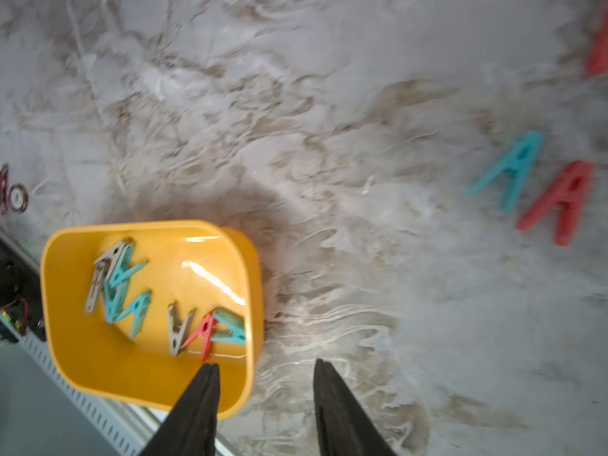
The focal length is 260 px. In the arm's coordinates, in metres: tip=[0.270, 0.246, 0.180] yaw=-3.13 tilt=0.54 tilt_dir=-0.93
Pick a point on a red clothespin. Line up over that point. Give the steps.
Red clothespin: at (565, 194)
Going straight down, the gripper lands at: (325, 279)
Offset right in the image ≈ 0.167 m
Offset up in the image ≈ 0.071 m
Image right, in the arm's axes = (cos(yaw), sin(yaw)) = (cos(-3.13), sin(-3.13)) = (-1.000, -0.012)
Image up, in the arm's axes = (-sin(yaw), cos(yaw)) = (0.012, -1.000)
Move = offset right × image right + offset up × image up = 0.167 × (-1.000, -0.012) + 0.071 × (0.012, -1.000) = (-0.166, -0.073) m
New position = tip + move = (0.270, 0.246) + (-0.166, -0.073) = (0.104, 0.173) m
Length of the move = √((-0.166)² + (-0.073)²) = 0.181 m
Already lined up (within 0.02 m)? 0.181 ≥ 0.02, so no
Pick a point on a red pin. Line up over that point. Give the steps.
Red pin: at (205, 328)
Going straight down, the gripper lands at: (325, 279)
Offset right in the image ≈ -0.129 m
Offset up in the image ≈ -0.059 m
Image right, in the arm's axes = (cos(yaw), sin(yaw)) = (cos(-3.13), sin(-3.13)) = (-1.000, -0.012)
Image up, in the arm's axes = (-sin(yaw), cos(yaw)) = (0.012, -1.000)
Move = offset right × image right + offset up × image up = -0.129 × (-1.000, -0.012) + (-0.059) × (0.012, -1.000) = (0.128, 0.061) m
New position = tip + move = (0.270, 0.246) + (0.128, 0.061) = (0.398, 0.307) m
Length of the move = √(0.128² + 0.061²) = 0.142 m
Already lined up (within 0.02 m)? 0.142 ≥ 0.02, so no
